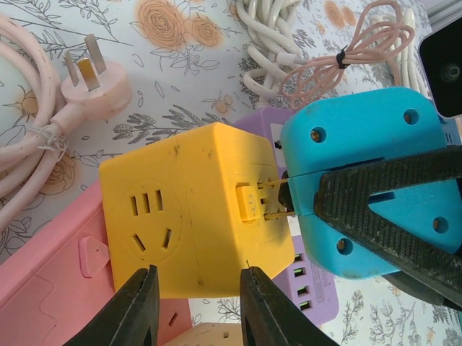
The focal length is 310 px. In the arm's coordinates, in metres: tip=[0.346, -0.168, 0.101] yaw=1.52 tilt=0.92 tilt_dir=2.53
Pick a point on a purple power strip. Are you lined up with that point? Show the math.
Purple power strip: pixel (304, 281)
Where the gripper would land if it went straight down: (168, 283)
Gap right in the picture ≈ 0.130 m
Gap up in the picture ≈ -0.003 m
Picture right, in the arm's axes = (cos(yaw), sin(yaw)) = (cos(1.52), sin(1.52)) = (0.051, 0.999)
Picture up, in the arm's axes = (-sin(yaw), cos(yaw)) = (-0.999, 0.051)
Move = gap right × picture right + gap up × picture up = 0.130 × (0.051, 0.999) + (-0.003) × (-0.999, 0.051) = (0.010, 0.130) m
Goal = tip + move = (0.346, -0.168) + (0.010, 0.130) = (0.356, -0.038) m
Distance to move = √(0.010² + 0.130²) = 0.130 m
Lined up (within 0.02 m)? 0.130 ≥ 0.02, so no
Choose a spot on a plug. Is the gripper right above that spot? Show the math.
Plug: pixel (96, 95)
Where the gripper would land if it went straight down: (168, 283)
Gap right in the picture ≈ -0.021 m
Gap up in the picture ≈ 0.091 m
Picture right, in the arm's axes = (cos(yaw), sin(yaw)) = (cos(1.52), sin(1.52)) = (0.051, 0.999)
Picture up, in the arm's axes = (-sin(yaw), cos(yaw)) = (-0.999, 0.051)
Move = gap right × picture right + gap up × picture up = -0.021 × (0.051, 0.999) + 0.091 × (-0.999, 0.051) = (-0.092, -0.016) m
Goal = tip + move = (0.346, -0.168) + (-0.092, -0.016) = (0.254, -0.184) m
Distance to move = √((-0.092)² + (-0.016)²) = 0.093 m
Lined up (within 0.02 m)? 0.093 ≥ 0.02, so no
